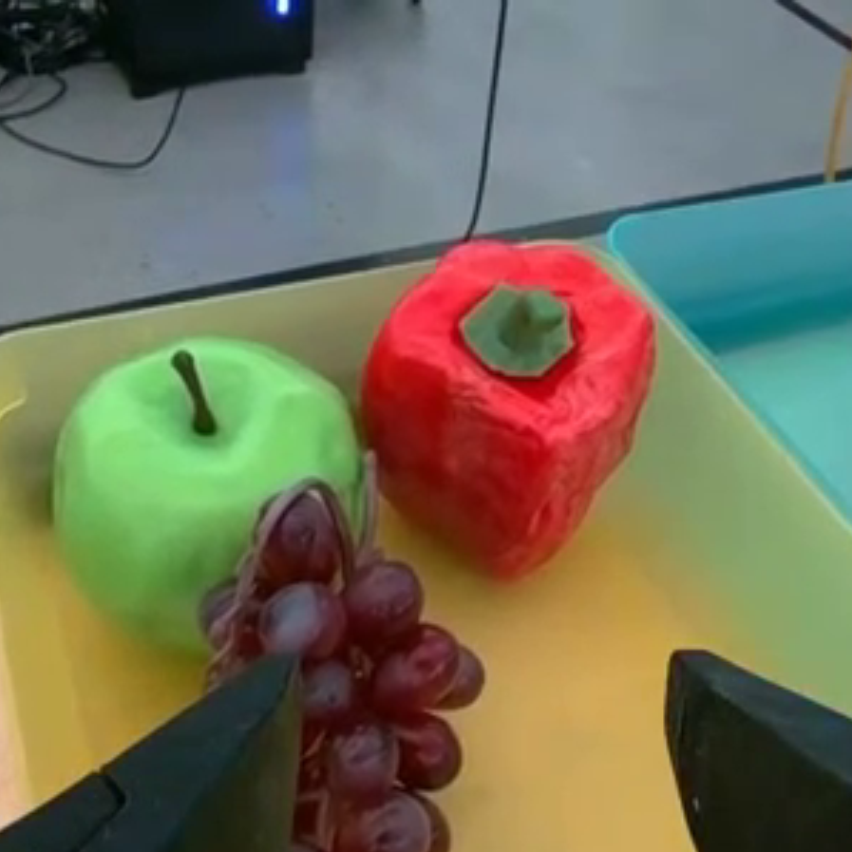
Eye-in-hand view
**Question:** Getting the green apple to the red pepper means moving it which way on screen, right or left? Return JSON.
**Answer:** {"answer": "right"}

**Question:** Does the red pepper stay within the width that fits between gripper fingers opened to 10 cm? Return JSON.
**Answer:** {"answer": true}

